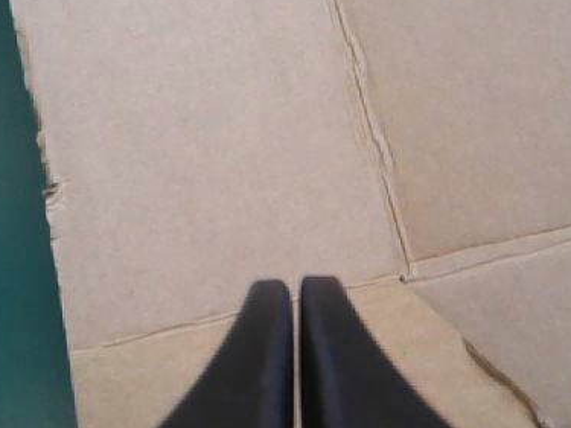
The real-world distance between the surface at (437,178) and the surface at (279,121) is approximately 57 mm.
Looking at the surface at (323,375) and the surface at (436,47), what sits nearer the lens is the surface at (323,375).
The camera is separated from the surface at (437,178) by 250 mm.
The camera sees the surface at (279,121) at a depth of 255 mm.
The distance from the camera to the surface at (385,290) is 241 mm.
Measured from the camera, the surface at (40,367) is 238 mm away.
